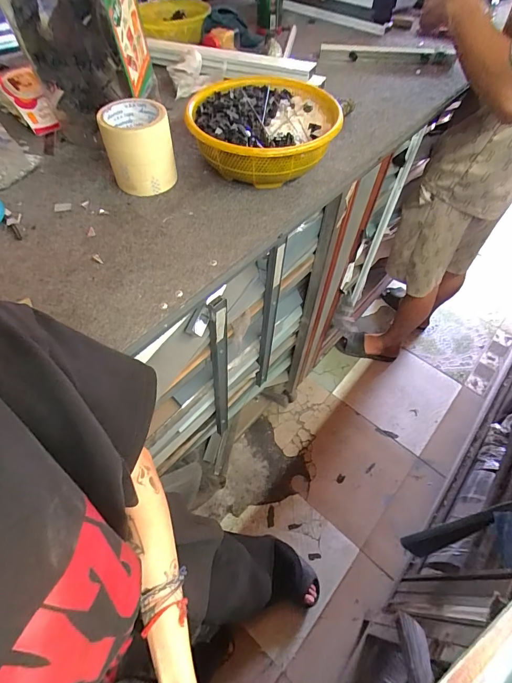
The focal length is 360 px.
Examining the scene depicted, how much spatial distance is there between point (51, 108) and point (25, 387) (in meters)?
0.591

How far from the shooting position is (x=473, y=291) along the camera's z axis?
5.657 ft

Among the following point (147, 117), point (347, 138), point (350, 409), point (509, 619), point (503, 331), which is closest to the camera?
point (509, 619)

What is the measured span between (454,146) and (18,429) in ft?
3.382

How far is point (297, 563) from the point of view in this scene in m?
1.101

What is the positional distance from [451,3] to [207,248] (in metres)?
0.784

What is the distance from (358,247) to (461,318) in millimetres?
1043

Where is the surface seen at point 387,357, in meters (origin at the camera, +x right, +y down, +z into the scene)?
(0.554, 0.067, 1.505)

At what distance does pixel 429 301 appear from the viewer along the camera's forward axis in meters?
1.257

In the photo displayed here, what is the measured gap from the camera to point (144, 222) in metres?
0.504

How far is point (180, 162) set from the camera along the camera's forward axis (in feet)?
1.894

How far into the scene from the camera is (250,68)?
0.683m

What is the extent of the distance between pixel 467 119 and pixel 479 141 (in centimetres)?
6.1

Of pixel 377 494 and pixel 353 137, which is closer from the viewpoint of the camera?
pixel 353 137

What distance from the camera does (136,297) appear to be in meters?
0.425

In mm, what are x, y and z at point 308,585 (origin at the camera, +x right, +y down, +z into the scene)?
(155, 723, 1059)

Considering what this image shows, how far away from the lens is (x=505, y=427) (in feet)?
3.854

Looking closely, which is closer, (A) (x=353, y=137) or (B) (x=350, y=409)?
(A) (x=353, y=137)

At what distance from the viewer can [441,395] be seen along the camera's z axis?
1.440m

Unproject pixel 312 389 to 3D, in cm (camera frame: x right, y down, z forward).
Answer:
(23.5, 19.8, 147.2)

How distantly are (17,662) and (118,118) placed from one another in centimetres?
59.9

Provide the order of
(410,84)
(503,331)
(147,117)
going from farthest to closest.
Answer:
1. (503,331)
2. (410,84)
3. (147,117)

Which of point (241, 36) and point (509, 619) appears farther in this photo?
point (241, 36)
